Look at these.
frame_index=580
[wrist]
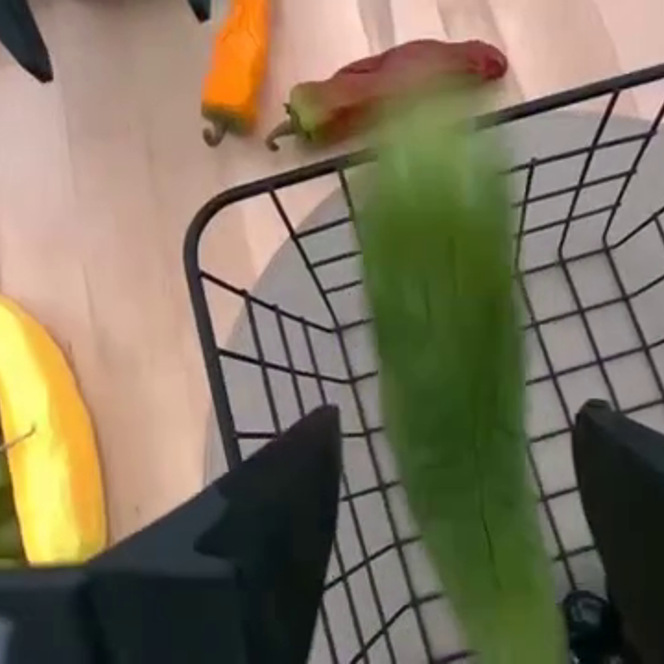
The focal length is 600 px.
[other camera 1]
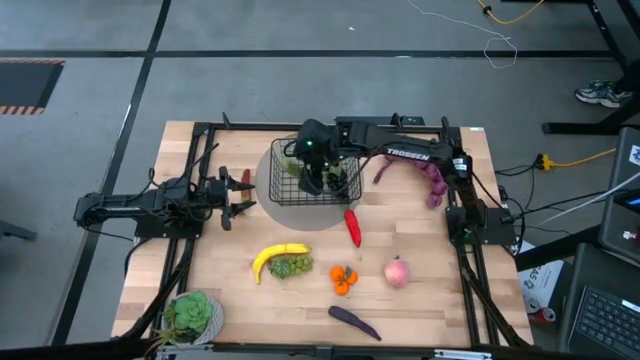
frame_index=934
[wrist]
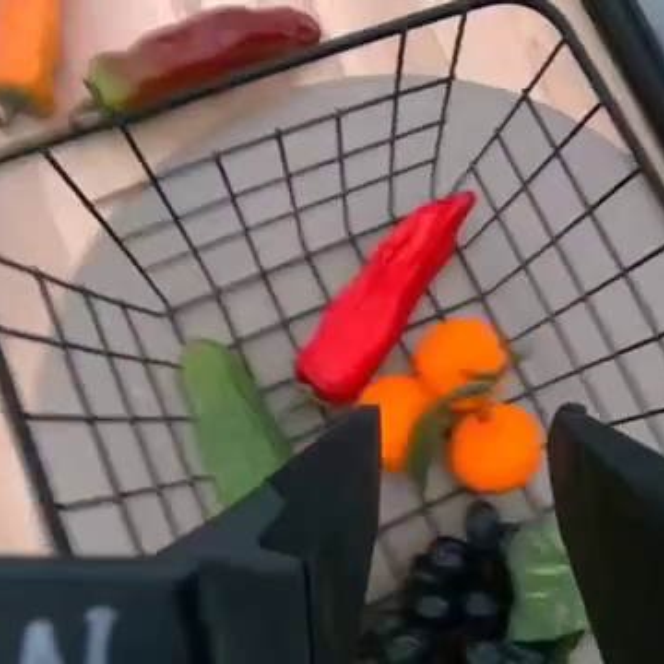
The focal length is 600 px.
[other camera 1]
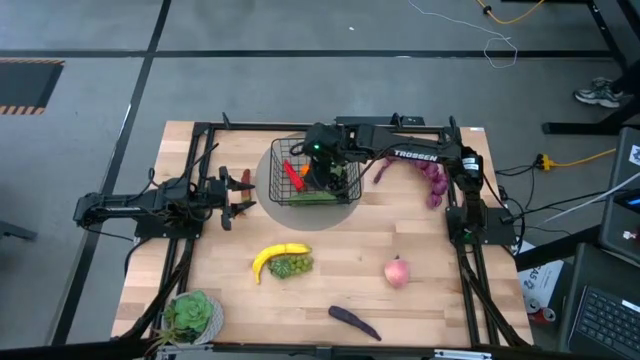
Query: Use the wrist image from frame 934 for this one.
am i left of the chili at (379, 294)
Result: no
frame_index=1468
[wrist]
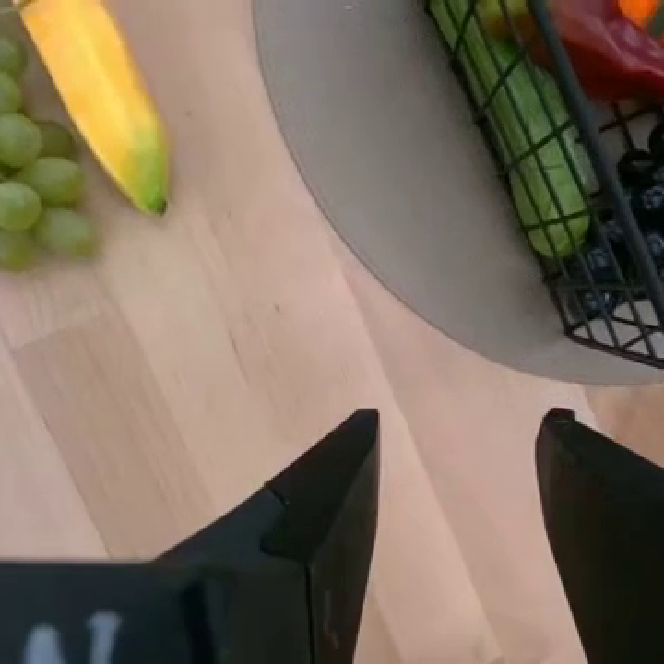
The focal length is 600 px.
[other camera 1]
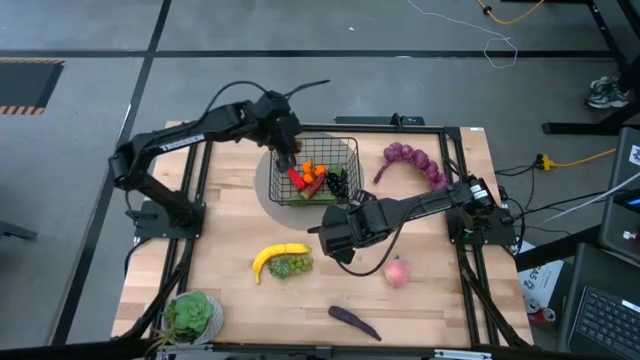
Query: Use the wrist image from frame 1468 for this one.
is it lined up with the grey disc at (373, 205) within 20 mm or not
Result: no
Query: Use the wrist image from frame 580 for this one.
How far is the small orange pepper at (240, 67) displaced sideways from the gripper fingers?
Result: 103 mm to the left
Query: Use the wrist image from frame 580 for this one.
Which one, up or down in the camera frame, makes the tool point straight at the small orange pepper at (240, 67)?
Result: up
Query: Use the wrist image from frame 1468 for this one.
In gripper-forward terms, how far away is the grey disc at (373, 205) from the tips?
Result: 187 mm
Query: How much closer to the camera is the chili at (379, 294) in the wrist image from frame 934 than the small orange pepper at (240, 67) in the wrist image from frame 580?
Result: 47 mm
